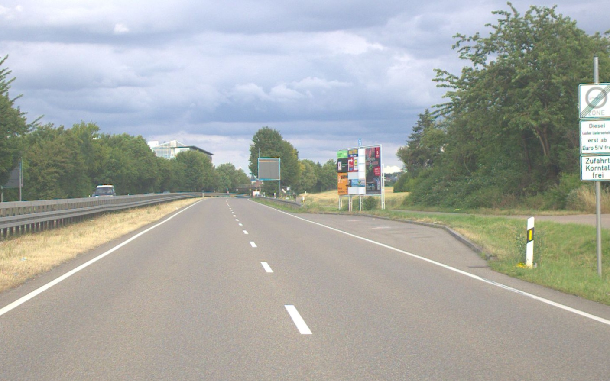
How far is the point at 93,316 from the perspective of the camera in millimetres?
17718

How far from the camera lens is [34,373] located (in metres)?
12.3

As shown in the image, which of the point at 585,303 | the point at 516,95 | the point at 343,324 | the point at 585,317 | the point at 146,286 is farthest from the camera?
the point at 516,95

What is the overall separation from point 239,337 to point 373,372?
10.5 ft

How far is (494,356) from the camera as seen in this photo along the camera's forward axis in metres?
13.8

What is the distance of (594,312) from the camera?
18.6 meters

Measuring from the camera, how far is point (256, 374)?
1228cm

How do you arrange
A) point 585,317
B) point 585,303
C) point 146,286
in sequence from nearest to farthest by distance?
point 585,317, point 585,303, point 146,286

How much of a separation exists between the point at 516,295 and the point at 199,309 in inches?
202

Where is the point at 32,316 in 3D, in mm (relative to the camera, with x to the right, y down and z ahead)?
(-3269, 1497, 17707)

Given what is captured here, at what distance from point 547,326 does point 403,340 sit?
2277 millimetres

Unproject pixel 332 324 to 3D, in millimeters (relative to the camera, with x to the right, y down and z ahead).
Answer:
(320, 1527, 16980)

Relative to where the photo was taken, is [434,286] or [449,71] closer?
[434,286]

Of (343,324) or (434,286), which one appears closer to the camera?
(343,324)

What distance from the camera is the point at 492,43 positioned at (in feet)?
235

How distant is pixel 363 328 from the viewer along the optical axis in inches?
656

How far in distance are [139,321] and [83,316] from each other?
95cm

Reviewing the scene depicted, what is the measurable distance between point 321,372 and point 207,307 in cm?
711

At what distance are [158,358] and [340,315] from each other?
5.24 m

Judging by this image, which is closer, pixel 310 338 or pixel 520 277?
pixel 310 338

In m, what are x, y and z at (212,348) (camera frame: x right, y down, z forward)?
(-0.89, 1.52, 14.39)

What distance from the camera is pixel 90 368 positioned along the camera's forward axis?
1275 centimetres

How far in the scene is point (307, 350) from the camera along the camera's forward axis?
559 inches
